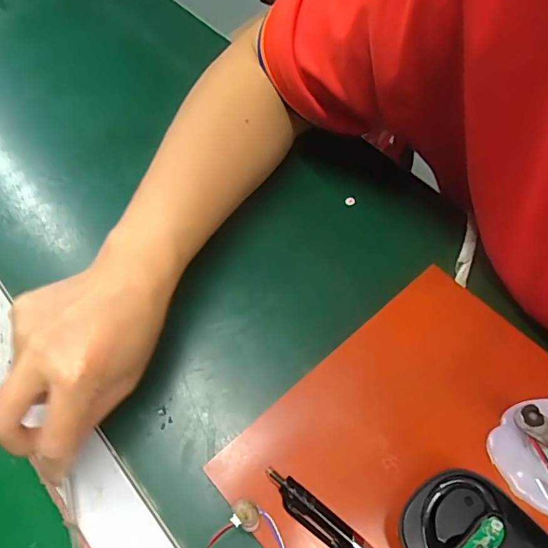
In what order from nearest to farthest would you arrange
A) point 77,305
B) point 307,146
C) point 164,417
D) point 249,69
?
point 77,305 < point 164,417 < point 249,69 < point 307,146

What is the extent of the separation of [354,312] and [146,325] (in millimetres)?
146

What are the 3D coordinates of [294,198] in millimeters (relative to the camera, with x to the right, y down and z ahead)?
(14, -56, 374)

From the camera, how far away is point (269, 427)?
0.277m

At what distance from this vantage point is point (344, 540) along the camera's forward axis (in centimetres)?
24.0

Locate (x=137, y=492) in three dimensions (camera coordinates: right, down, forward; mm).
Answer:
(-84, 134, 272)

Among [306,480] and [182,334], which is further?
[182,334]

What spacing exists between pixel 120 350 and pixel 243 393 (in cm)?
8.7

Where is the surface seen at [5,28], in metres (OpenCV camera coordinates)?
(-0.277, -0.250, 0.489)

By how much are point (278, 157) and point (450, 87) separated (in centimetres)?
12.8

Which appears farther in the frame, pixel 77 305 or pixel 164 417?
pixel 164 417

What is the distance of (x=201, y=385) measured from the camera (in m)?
0.303

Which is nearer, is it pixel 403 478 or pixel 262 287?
pixel 403 478

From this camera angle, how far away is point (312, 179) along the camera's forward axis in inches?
14.96

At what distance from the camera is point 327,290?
0.347 metres

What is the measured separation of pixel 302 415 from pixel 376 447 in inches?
1.81

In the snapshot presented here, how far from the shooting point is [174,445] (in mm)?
287

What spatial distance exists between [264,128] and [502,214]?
0.160m

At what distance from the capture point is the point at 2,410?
22.6 centimetres

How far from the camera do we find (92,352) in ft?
0.788

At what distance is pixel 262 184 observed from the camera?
1.213 feet

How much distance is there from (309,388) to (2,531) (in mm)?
208

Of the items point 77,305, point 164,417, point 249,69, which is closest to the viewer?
point 77,305
